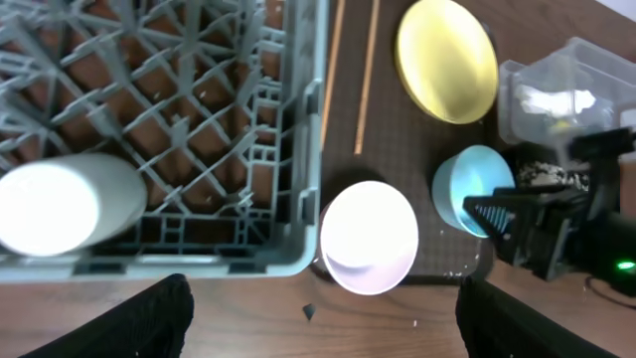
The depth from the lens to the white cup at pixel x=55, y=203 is 19 centimetres.
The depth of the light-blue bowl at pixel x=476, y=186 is 42 centimetres.
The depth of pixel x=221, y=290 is 32 centimetres.
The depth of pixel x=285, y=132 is 33 centimetres.
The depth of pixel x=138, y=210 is 27 centimetres.
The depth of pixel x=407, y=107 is 44 centimetres.
